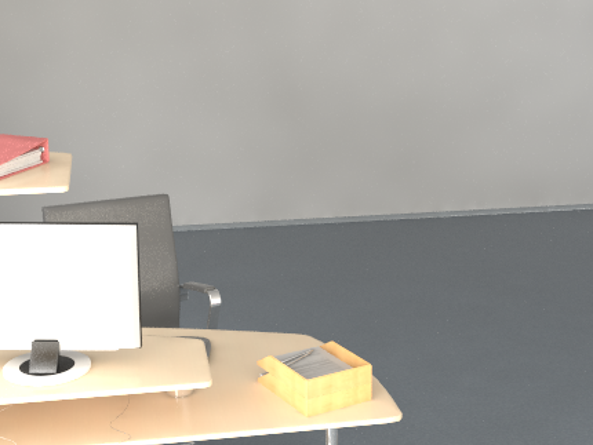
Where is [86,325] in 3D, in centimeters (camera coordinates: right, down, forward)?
(-60, 29, 357)

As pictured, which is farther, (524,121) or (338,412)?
(524,121)

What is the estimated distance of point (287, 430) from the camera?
3.58 meters

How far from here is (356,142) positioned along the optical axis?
320 inches

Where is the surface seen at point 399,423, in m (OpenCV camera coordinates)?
(0.44, 0.86, 5.26)

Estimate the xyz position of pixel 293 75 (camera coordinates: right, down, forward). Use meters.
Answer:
(-0.02, -0.96, 7.95)

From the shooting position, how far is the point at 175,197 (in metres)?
8.05

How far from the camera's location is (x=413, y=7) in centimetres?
794

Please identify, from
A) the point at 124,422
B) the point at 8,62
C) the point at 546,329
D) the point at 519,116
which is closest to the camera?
the point at 124,422

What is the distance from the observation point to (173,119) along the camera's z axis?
791cm

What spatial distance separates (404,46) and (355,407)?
4.67 m

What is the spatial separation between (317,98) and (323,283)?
1511 mm

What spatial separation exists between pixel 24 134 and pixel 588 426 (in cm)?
418

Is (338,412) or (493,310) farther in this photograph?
(493,310)

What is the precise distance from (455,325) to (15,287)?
326cm

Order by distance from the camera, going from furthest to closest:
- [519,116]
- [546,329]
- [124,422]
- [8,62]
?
[519,116], [8,62], [546,329], [124,422]

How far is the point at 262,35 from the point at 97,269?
4537 millimetres

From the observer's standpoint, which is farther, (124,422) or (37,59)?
(37,59)

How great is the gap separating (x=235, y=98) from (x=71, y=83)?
103cm

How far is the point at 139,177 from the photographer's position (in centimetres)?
799

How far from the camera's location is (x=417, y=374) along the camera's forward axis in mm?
5769

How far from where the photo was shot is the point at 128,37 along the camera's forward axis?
7.73 metres

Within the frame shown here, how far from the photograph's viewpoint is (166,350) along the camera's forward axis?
3731 millimetres
